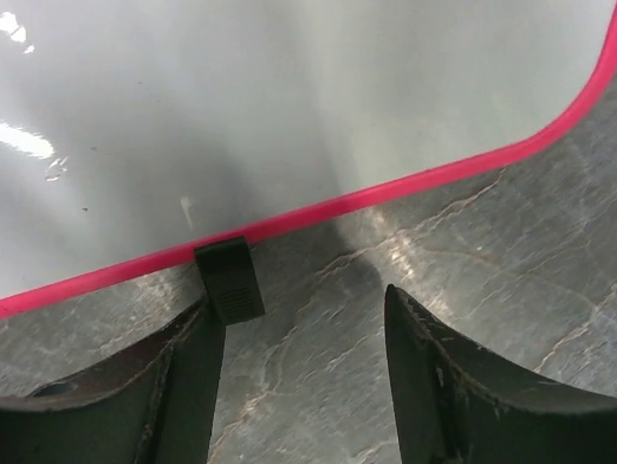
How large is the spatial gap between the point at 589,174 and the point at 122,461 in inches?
6.42

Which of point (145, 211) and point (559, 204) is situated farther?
point (559, 204)

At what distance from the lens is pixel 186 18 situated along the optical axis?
124 mm

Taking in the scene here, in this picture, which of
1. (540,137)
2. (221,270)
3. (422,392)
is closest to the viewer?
(422,392)

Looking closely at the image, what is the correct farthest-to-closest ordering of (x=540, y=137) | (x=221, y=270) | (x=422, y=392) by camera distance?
(x=540, y=137) → (x=221, y=270) → (x=422, y=392)

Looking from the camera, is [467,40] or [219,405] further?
[219,405]

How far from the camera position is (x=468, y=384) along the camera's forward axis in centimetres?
7.9

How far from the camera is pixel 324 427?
16.4 cm

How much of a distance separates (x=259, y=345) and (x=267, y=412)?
0.03 metres

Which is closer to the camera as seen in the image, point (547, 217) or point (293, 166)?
point (293, 166)

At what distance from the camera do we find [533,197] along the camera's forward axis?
0.518ft

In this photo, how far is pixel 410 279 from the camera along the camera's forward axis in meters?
0.16

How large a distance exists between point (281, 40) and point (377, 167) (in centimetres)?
4.5

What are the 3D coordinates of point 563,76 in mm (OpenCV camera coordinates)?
(78, -48, 141)

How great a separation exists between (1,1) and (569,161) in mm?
175

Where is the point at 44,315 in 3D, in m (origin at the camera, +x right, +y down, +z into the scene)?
(-0.085, 0.027, 0.147)

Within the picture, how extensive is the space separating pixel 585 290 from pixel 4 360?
20.1 centimetres

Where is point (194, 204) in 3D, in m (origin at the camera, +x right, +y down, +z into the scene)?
(-0.034, -0.008, 0.137)

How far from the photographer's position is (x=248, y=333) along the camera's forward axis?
0.509 feet

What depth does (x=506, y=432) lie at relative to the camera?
6.4 centimetres

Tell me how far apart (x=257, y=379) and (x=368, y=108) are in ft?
0.32

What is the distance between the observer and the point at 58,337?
149 mm

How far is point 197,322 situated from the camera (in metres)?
0.12
